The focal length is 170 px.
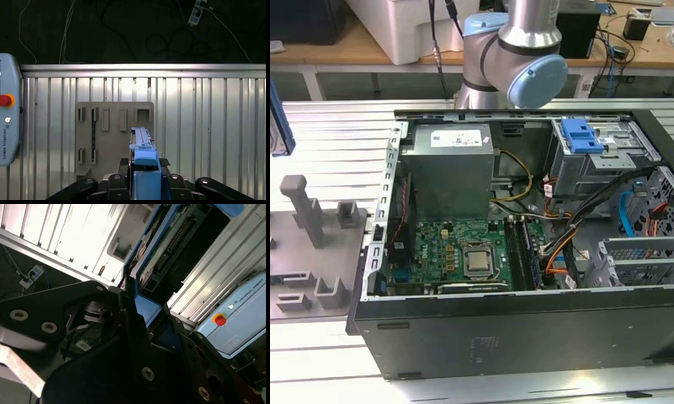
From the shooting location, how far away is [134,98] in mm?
451

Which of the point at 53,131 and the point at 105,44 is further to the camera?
the point at 105,44

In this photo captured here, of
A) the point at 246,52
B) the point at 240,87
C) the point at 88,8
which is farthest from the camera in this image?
the point at 88,8

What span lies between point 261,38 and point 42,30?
68.16 inches

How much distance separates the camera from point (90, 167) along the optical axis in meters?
0.443

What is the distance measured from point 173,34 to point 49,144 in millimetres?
1171

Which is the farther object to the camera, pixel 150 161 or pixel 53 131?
pixel 53 131

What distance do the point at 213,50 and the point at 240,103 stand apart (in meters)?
0.978

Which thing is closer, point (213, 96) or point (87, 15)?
point (213, 96)

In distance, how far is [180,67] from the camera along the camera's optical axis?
17.30 inches

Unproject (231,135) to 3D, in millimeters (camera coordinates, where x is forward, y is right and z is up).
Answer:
(430, 262, -87)

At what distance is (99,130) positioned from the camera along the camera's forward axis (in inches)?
17.46

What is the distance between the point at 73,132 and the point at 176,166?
11.56 inches

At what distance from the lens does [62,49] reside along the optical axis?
52.76 inches

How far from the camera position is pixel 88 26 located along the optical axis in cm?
132.4

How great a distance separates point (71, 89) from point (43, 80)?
88mm

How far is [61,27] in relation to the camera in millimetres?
1345

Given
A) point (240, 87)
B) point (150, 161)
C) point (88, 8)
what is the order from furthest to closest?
1. point (88, 8)
2. point (240, 87)
3. point (150, 161)

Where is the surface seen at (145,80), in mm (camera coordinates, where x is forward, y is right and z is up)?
(447, 37, 60)

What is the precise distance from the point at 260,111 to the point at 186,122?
19.5cm

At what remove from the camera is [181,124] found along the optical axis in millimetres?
439

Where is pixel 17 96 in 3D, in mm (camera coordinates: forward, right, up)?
(426, -300, 16)

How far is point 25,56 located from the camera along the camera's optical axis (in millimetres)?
1367
